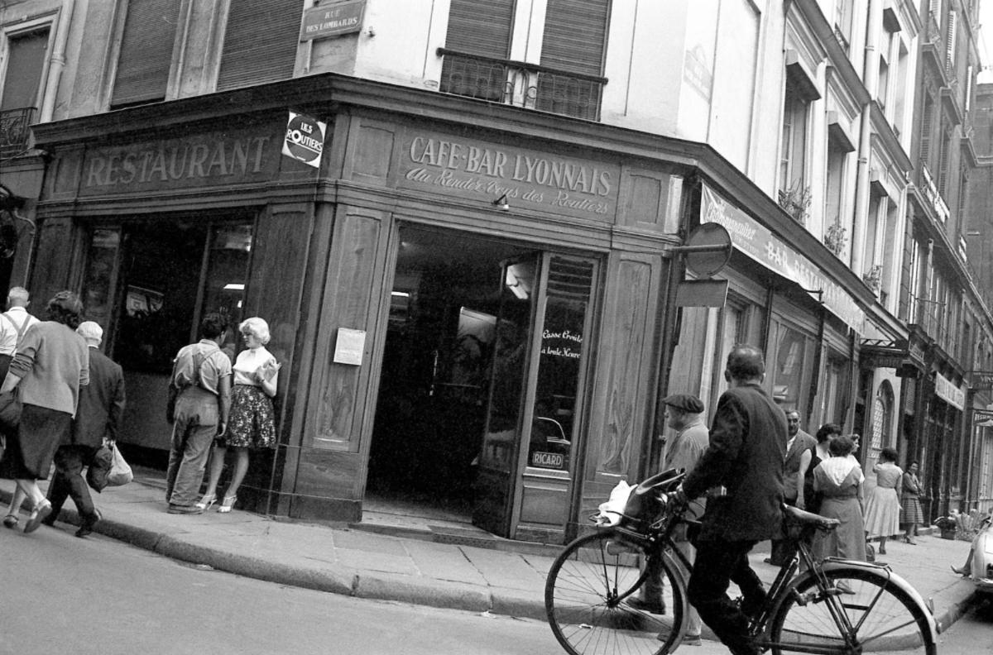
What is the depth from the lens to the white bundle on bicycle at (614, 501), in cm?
547.3
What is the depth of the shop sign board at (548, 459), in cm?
940.6
